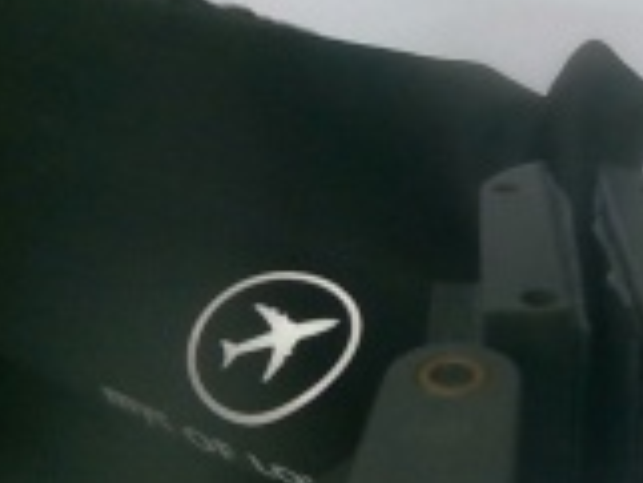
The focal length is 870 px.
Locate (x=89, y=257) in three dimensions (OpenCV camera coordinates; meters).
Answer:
(-0.043, 0.003, 0.180)

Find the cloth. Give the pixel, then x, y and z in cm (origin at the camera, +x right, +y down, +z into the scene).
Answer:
[49,165], at (-5.7, -1.7, 20.0)

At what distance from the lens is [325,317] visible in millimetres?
150

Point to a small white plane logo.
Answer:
(273, 345)

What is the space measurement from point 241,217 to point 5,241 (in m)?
0.049

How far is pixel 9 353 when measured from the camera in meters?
0.169

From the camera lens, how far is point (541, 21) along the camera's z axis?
21.3 cm

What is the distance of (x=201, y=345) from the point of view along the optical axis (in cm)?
15.4

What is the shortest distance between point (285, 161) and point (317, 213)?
0.052 ft

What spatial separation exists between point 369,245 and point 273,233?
0.019 m

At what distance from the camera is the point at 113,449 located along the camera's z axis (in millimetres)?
163

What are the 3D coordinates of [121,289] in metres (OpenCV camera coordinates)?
(-0.036, 0.009, 0.172)

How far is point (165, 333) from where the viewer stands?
15.9 cm

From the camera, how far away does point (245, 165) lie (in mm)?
182

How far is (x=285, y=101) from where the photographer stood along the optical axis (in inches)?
7.40

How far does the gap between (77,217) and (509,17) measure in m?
0.114
